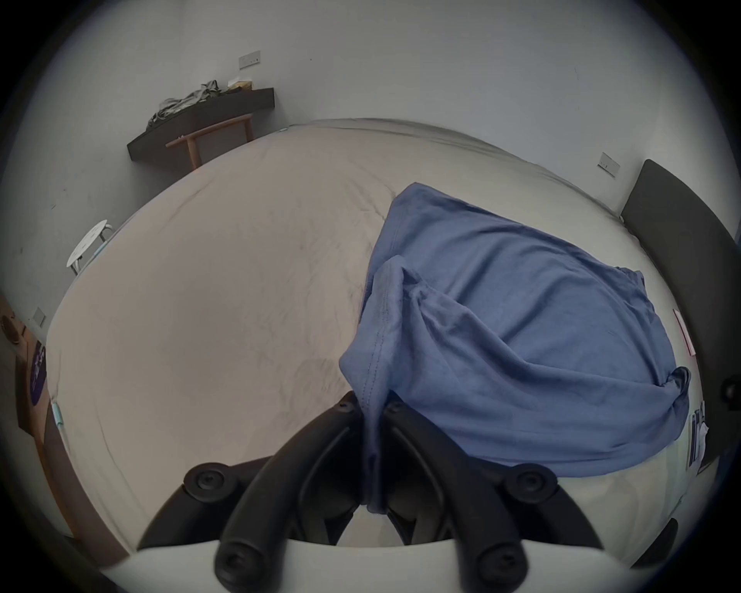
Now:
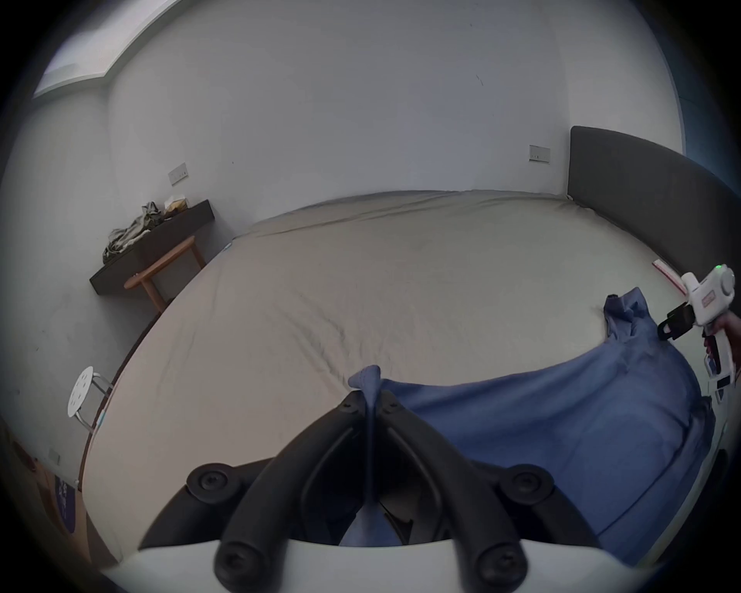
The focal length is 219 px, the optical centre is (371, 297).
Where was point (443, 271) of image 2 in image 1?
[497, 193]
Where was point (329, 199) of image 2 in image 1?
[396, 119]
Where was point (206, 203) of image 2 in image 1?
[271, 90]
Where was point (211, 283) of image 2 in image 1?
[260, 148]
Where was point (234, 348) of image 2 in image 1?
[275, 185]
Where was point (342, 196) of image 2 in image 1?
[410, 120]
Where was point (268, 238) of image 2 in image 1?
[327, 129]
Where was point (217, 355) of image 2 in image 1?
[253, 188]
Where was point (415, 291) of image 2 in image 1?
[469, 193]
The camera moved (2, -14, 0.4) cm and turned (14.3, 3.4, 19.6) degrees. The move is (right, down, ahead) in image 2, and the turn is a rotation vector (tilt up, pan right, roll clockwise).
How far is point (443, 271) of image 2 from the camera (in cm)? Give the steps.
In image 1: (497, 193)
Lens distortion: too large to triangulate
Estimated depth ≈ 45.8 cm
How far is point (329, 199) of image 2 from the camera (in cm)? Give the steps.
In image 1: (396, 119)
Lens distortion: too large to triangulate
Estimated depth ≈ 108.5 cm
